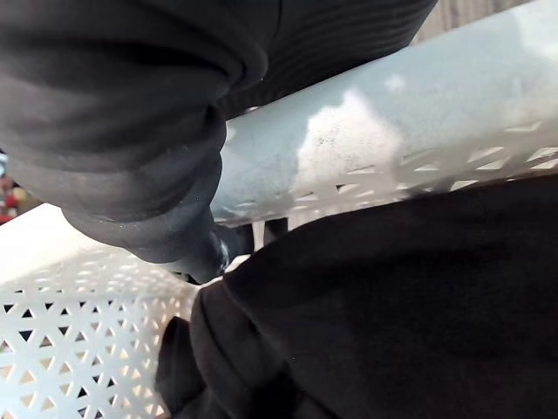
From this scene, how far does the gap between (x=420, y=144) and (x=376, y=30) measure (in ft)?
0.105

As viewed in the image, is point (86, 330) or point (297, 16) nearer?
point (297, 16)

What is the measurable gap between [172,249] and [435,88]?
0.265ft

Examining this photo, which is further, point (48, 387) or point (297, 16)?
point (48, 387)

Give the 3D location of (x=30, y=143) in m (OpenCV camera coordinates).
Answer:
(-0.041, -0.013, 0.045)

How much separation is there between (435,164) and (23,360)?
0.222 meters

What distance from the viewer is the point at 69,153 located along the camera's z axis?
0.148 ft

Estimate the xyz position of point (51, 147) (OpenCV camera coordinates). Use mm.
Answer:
(-38, -12, 45)

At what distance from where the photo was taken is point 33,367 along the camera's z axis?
0.486 feet

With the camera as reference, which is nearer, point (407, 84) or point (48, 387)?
point (407, 84)

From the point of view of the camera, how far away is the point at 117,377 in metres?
0.189

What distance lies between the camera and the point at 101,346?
0.619 feet

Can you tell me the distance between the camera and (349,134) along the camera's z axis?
0.243ft

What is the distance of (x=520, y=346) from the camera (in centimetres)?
7.7

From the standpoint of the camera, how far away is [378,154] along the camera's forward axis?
0.075 m

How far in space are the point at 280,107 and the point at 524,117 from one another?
0.063 metres

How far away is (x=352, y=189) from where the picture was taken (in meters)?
0.091

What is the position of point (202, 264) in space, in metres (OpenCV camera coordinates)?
(-0.024, 0.016, 0.092)

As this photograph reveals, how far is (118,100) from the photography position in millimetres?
40

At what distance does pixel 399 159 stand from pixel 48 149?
0.269 ft

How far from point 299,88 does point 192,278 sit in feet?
0.252
